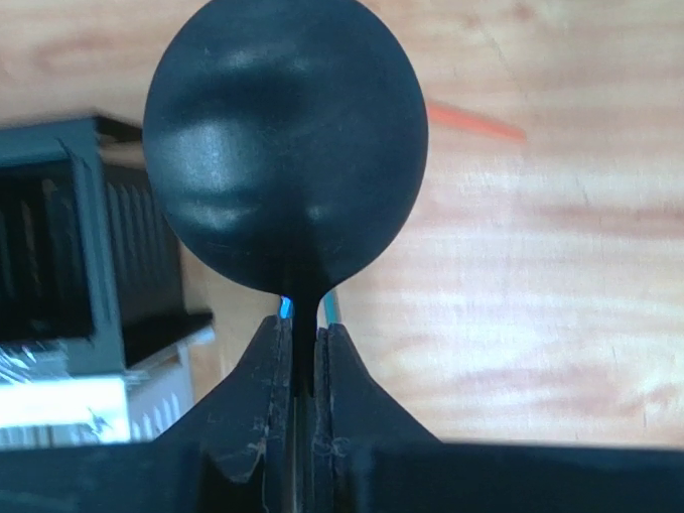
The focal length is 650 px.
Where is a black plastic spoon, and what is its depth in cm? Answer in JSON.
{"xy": [287, 133], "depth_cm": 11.1}
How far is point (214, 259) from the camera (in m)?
0.12
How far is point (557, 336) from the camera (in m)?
0.37
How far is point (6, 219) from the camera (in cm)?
33.6
